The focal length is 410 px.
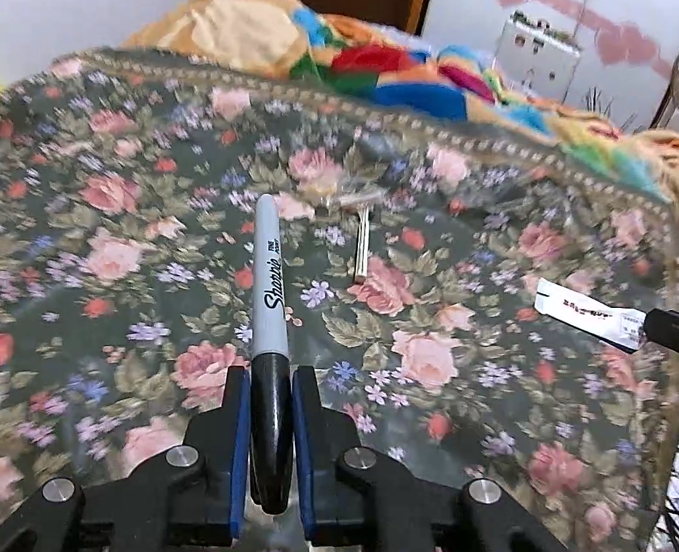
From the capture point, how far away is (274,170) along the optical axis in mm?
416

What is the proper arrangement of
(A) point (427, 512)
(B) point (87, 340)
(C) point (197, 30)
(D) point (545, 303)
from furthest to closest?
(C) point (197, 30)
(D) point (545, 303)
(B) point (87, 340)
(A) point (427, 512)

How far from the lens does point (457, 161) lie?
0.448 m

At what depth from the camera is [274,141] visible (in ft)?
1.396

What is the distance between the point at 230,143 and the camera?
1.397ft

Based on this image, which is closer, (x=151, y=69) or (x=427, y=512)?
(x=427, y=512)

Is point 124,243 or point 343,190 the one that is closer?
point 124,243

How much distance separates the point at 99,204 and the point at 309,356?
0.228 meters

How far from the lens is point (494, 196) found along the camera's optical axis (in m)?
0.435

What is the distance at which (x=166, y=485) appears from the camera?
65 mm

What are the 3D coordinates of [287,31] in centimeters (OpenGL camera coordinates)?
(-6.8, 39.1, -55.8)

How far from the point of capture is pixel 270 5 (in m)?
0.579

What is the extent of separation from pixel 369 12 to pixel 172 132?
7.905ft

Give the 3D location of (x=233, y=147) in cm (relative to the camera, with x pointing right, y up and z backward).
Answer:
(-11.4, 14.4, -42.4)

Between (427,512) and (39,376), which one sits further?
(39,376)

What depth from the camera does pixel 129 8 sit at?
1109 mm

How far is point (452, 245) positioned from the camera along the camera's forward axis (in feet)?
1.289

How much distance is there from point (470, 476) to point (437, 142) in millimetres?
364

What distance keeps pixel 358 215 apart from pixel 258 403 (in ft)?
0.983

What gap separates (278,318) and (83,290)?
22.2 centimetres

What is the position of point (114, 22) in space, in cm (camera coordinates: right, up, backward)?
(-76.1, 92.7, -107.2)

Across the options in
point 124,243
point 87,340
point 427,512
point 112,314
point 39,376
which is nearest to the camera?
point 427,512

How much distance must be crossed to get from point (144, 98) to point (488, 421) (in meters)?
0.519
